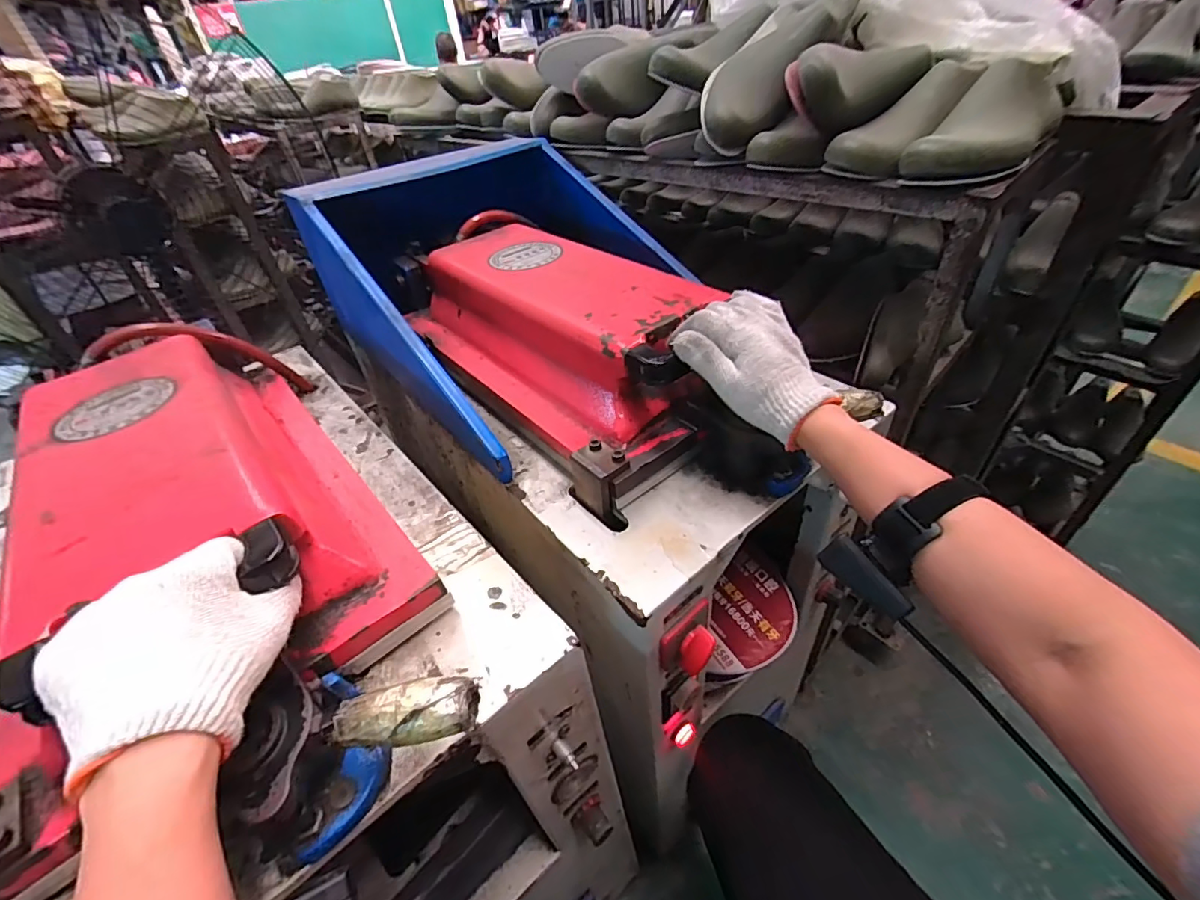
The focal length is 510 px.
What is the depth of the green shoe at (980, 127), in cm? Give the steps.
Edges: (1045, 64), (933, 180)
Physical size parallel to the image plane ~ 16.8 cm
Apparent size = sqrt((1045 - 933)**2 + (180 - 64)**2) = 161 px
Distance = focal length * physical size / apparent size = 510 * 16.8 / 161 = 53.2 cm
